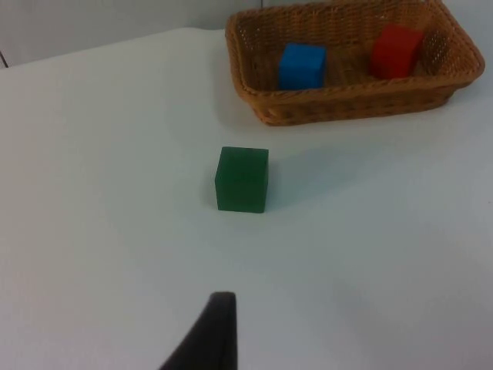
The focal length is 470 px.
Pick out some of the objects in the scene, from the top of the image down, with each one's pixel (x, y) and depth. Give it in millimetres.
red cube: [395, 54]; 585 mm
brown wicker basket: [450, 61]; 595 mm
blue cube: [301, 66]; 561 mm
green cube: [241, 178]; 468 mm

